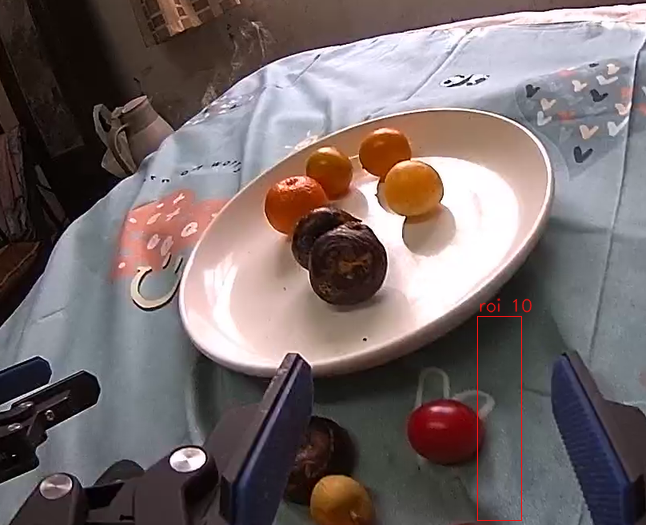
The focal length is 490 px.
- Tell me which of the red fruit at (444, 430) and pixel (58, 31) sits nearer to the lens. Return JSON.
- {"estimate": "red fruit at (444, 430)"}
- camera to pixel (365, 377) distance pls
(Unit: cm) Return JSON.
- {"estimate_cm": 25.1}
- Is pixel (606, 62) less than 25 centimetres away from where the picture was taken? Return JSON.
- {"estimate": false}
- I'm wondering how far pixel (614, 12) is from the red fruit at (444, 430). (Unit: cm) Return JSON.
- {"estimate_cm": 56.9}
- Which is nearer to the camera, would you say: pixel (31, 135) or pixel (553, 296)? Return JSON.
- {"estimate": "pixel (553, 296)"}
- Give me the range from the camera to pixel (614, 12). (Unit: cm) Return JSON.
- {"estimate_cm": 47.6}
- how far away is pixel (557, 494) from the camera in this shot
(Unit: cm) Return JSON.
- {"estimate_cm": 16.0}
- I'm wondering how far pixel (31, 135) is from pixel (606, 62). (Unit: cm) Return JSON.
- {"estimate_cm": 207.5}
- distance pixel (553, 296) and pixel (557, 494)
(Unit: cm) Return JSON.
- {"estimate_cm": 10.4}
